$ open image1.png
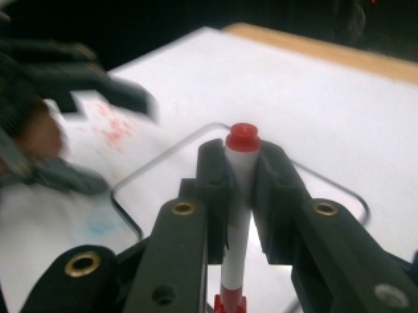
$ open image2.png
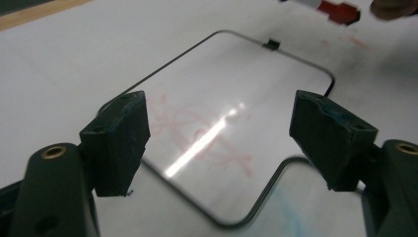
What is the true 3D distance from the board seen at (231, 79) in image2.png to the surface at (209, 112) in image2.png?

0.053 metres

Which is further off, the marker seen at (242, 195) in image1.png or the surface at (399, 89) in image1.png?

The surface at (399, 89) in image1.png

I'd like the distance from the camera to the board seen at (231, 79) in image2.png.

0.229 metres

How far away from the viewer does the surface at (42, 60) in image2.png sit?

0.248 metres

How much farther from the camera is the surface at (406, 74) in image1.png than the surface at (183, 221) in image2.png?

0.271 metres

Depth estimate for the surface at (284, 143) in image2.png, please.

0.178 metres

